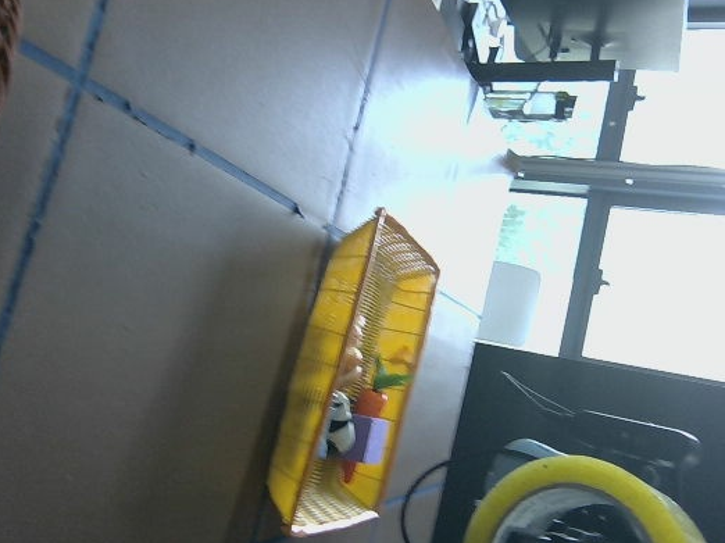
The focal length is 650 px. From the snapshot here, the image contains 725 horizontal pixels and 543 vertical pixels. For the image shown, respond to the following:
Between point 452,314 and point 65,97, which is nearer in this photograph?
point 65,97

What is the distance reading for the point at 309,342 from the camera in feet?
2.56

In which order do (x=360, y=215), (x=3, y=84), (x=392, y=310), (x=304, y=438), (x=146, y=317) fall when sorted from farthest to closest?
1. (x=392, y=310)
2. (x=360, y=215)
3. (x=304, y=438)
4. (x=146, y=317)
5. (x=3, y=84)

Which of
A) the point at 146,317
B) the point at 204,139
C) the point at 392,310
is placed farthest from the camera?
the point at 392,310

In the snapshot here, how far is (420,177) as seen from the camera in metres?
1.06

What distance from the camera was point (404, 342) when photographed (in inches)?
39.25

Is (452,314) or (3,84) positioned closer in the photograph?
(3,84)

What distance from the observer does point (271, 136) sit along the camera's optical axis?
0.68 m

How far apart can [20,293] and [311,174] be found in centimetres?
38.0

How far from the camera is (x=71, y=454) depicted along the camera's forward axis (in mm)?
496

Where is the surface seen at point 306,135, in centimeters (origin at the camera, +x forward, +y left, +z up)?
(73.4, 6.3, 15.2)

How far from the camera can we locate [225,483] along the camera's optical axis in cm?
68.3

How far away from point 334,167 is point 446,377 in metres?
0.68

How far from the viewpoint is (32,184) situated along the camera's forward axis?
1.446 ft

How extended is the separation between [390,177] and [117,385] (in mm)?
544

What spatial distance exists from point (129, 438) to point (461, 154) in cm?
86.8

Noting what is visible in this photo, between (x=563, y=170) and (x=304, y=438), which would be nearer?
(x=304, y=438)

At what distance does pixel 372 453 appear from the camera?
2.835ft

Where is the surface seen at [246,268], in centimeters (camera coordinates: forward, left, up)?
(66.8, 11.8, 0.3)

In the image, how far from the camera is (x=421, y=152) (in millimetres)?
1053

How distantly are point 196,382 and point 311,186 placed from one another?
0.27m

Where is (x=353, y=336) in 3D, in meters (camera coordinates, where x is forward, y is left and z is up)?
(0.800, 0.011, -0.081)

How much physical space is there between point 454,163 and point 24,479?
92.4cm
